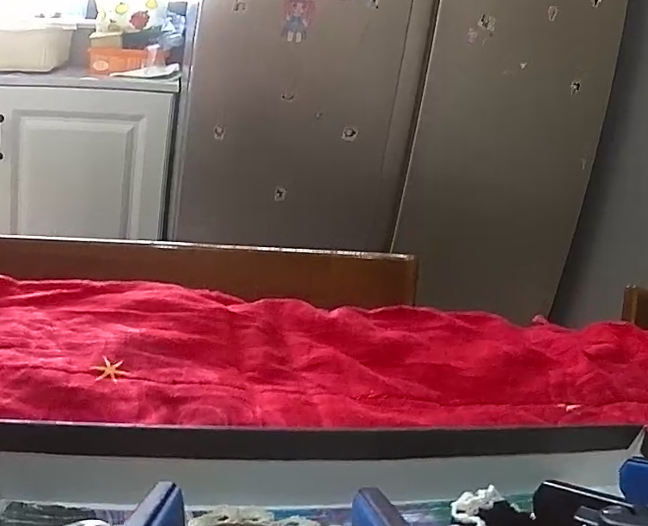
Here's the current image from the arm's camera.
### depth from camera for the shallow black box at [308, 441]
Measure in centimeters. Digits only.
25.6

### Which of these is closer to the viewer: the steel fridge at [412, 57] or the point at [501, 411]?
point at [501, 411]

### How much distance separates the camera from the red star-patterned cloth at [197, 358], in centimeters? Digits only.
36.1

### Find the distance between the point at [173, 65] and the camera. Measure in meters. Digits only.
1.588

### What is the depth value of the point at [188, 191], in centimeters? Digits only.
123.9

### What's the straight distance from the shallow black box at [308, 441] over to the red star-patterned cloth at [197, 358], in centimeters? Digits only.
12.5

